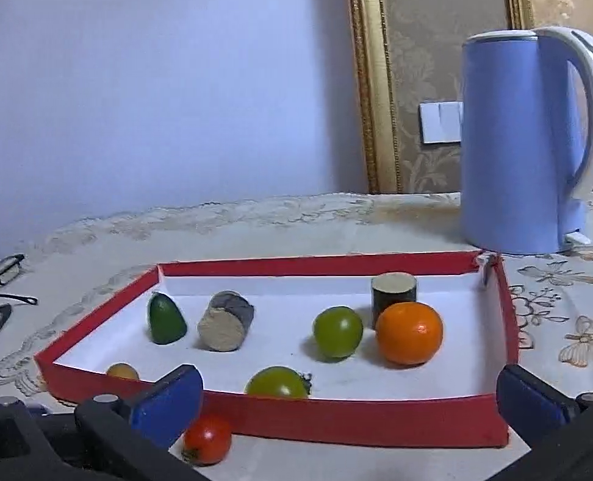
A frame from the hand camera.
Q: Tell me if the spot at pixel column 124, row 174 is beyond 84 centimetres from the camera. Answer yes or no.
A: Yes
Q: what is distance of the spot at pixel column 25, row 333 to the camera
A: The distance between the lens and the spot at pixel column 25, row 333 is 41.1 centimetres.
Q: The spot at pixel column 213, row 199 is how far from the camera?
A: In this image, the depth of the spot at pixel column 213, row 199 is roughly 113.8 centimetres.
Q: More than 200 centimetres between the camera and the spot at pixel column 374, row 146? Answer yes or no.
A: No
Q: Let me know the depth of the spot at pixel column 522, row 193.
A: In this image, the depth of the spot at pixel column 522, row 193 is roughly 41.1 centimetres.
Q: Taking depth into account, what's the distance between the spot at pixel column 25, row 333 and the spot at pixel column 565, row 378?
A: Going straight from the spot at pixel column 25, row 333 to the spot at pixel column 565, row 378 covers 48.2 centimetres.
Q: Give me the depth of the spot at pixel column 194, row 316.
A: The range from the camera to the spot at pixel column 194, row 316 is 39.4 centimetres.
